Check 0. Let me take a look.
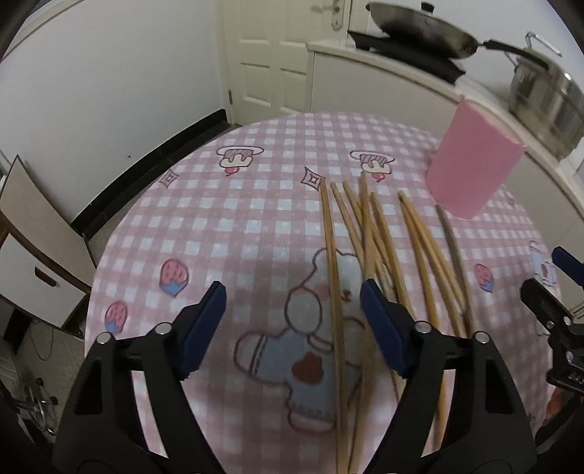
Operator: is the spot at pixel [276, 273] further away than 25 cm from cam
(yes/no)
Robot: no
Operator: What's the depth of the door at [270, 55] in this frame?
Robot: Looking through the camera, the door at [270, 55] is about 95.7 cm away.
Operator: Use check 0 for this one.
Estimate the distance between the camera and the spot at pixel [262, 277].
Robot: The spot at pixel [262, 277] lies at roughly 15.6 cm from the camera.
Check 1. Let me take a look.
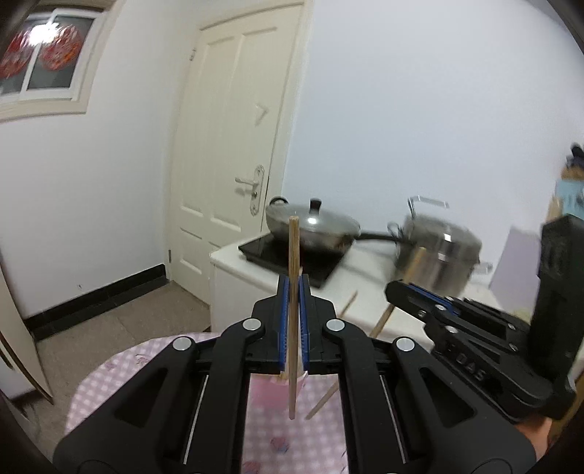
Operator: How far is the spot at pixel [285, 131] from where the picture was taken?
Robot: From the viewpoint of this photo, the spot at pixel [285, 131] is 97.1 cm away.
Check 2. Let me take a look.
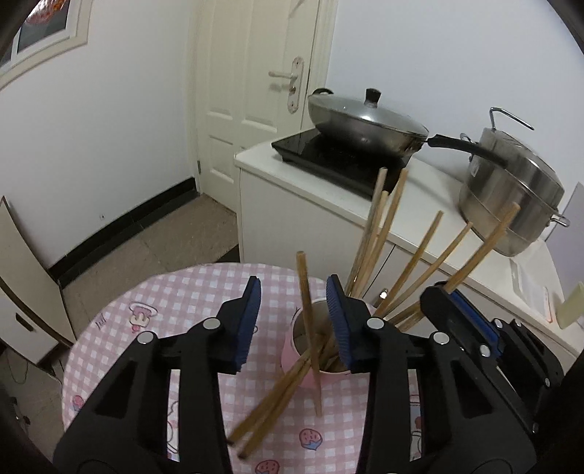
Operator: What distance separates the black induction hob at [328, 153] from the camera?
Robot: The black induction hob at [328, 153] appears at a camera distance of 47.2 cm.
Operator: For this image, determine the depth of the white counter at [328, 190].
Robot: Relative to the camera, the white counter at [328, 190] sits at a depth of 43.2 cm.
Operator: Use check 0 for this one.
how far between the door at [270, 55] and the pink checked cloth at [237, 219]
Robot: Taking depth into account, the door at [270, 55] and the pink checked cloth at [237, 219] are 119.4 cm apart.
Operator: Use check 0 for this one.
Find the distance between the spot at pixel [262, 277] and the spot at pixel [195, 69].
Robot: In the real scene, the spot at pixel [262, 277] and the spot at pixel [195, 69] are separated by 151.5 cm, point to point.
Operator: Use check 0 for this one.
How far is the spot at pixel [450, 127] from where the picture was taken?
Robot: The distance from the camera to the spot at pixel [450, 127] is 16.8 cm.
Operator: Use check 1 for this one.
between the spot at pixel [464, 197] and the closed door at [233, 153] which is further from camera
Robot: Given the spot at pixel [464, 197] and the closed door at [233, 153], the farther one from the lens is the closed door at [233, 153].
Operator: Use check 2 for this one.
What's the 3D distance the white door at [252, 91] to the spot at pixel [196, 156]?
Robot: The white door at [252, 91] and the spot at pixel [196, 156] sit about 73.5 cm from each other.
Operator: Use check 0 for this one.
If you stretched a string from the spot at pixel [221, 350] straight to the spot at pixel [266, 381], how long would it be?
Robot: As the crow flies, the spot at pixel [221, 350] to the spot at pixel [266, 381] is 3.5 cm.
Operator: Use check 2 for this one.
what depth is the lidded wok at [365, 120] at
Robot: The lidded wok at [365, 120] is at a depth of 38.3 cm.
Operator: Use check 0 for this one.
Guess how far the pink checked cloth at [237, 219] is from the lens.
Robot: Looking through the camera, the pink checked cloth at [237, 219] is about 18.4 cm away.
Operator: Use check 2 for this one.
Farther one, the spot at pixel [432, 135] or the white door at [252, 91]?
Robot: Comparing the white door at [252, 91] and the spot at pixel [432, 135], the more distant object is the white door at [252, 91].
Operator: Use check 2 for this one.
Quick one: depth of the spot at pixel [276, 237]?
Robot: The distance from the camera to the spot at pixel [276, 237] is 53.9 cm.
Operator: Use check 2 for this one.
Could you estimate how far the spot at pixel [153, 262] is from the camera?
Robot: From the look of it, the spot at pixel [153, 262] is 109.7 cm from the camera.
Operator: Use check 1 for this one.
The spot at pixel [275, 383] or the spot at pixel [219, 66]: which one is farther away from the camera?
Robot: Of the spot at pixel [275, 383] and the spot at pixel [219, 66], the one farther from the camera is the spot at pixel [219, 66].
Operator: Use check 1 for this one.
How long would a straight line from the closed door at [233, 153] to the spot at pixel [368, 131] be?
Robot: The closed door at [233, 153] and the spot at pixel [368, 131] sit about 68.9 cm from each other.
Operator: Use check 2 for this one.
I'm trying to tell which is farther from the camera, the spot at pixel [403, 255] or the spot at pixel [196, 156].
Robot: Between the spot at pixel [403, 255] and the spot at pixel [196, 156], the greater distance from the camera belongs to the spot at pixel [196, 156].
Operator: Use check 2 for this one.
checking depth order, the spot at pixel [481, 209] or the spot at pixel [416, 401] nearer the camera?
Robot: The nearer to the camera, of the spot at pixel [481, 209] and the spot at pixel [416, 401], is the spot at pixel [416, 401].
